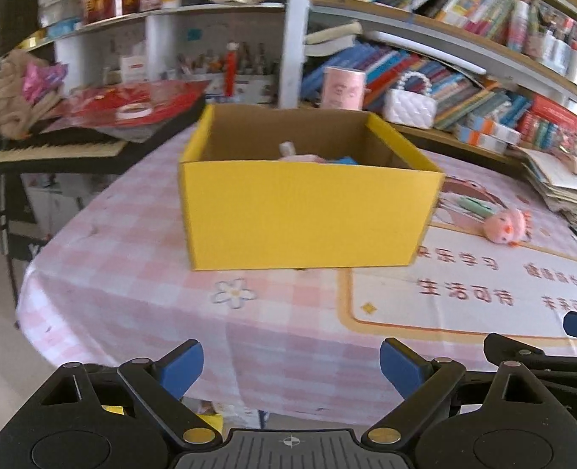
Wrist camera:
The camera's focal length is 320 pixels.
Q: How far is the keyboard piano at column 38, row 150 from me, looking through this camera?
Options: 90.0 centimetres | 57.2 centimetres
A: 57.2 centimetres
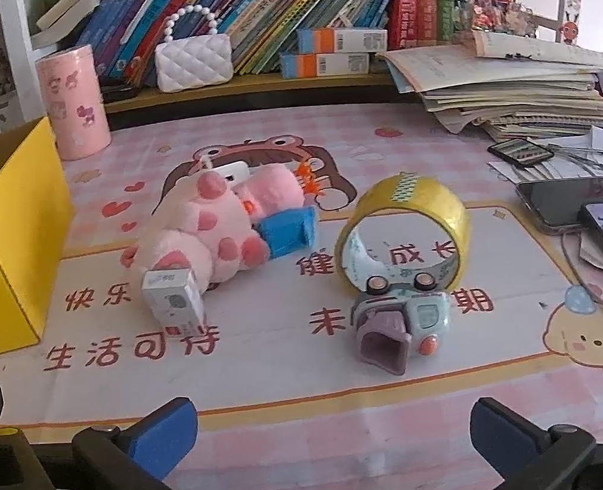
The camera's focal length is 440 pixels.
Q: How far is the pink canister at column 72, row 102 from me, looking through this camera?
Options: 55.8 centimetres | 248.9 centimetres | 26.4 centimetres | 117.8 centimetres
A: 55.8 centimetres
